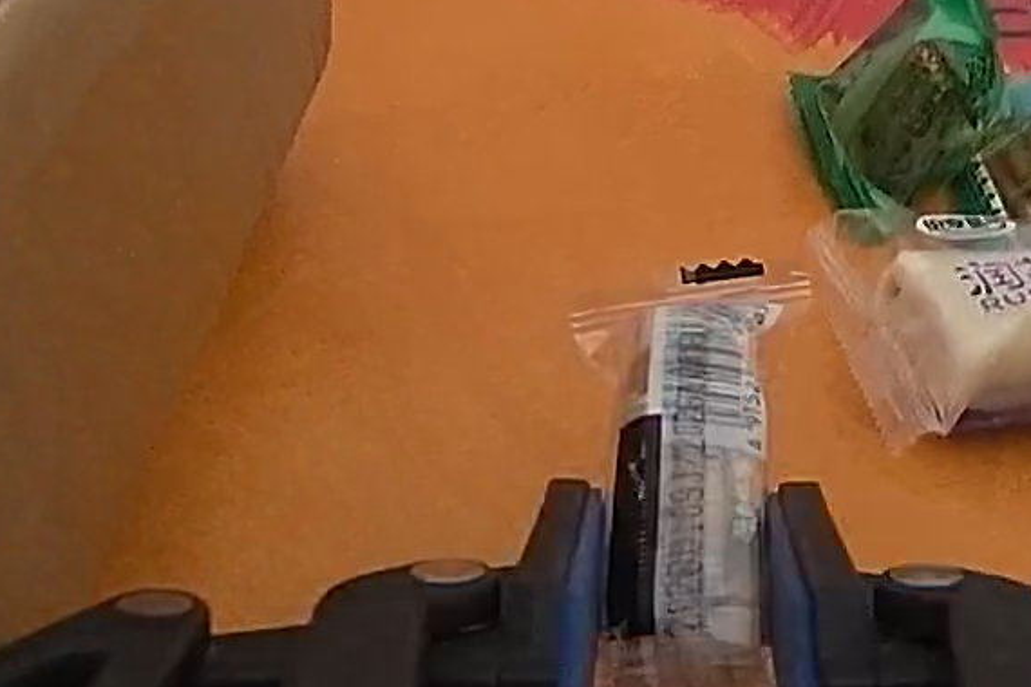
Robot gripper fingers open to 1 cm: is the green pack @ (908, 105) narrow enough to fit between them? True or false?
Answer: False
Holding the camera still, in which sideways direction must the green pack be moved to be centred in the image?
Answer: left
